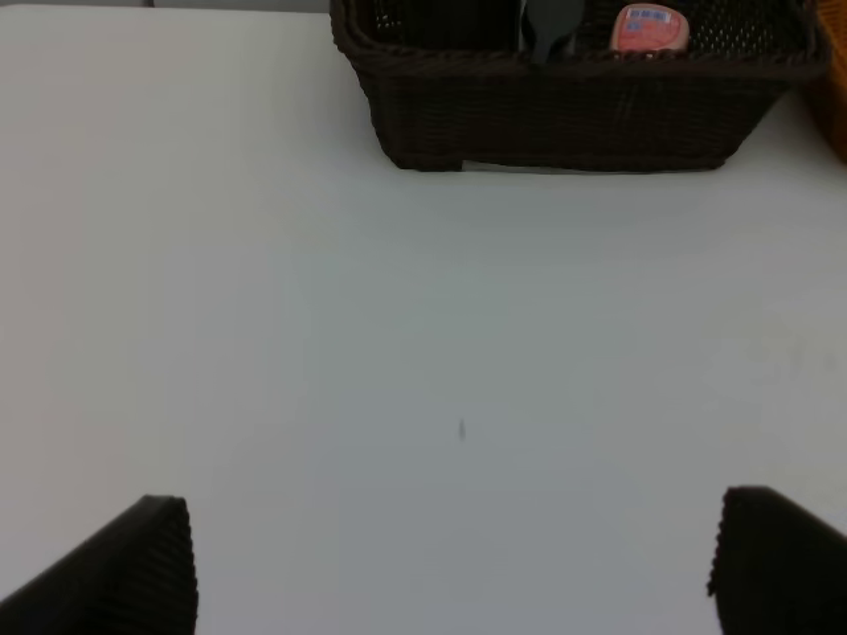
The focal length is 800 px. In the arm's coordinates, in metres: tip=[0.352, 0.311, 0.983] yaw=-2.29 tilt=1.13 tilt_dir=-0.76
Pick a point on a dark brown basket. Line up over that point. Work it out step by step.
Dark brown basket: pixel (598, 109)
Where the gripper would land: below the image
Error right in the image ≈ 0.111 m
Error up in the image ≈ 0.341 m
Image right, in the arm's axes = (cos(yaw), sin(yaw)) = (cos(-2.29), sin(-2.29)) = (-0.659, -0.752)
Image up, in the arm's axes = (-sin(yaw), cos(yaw)) = (0.752, -0.659)
Move = error right × image right + error up × image up = 0.111 × (-0.659, -0.752) + 0.341 × (0.752, -0.659) = (0.183, -0.308) m
New position = tip + move = (0.352, 0.311) + (0.183, -0.308) = (0.535, 0.003) m
Distance to move = √(0.183² + (-0.308)²) = 0.358 m
Lined up to begin with (within 0.02 m)? 0.358 ≥ 0.02, so no
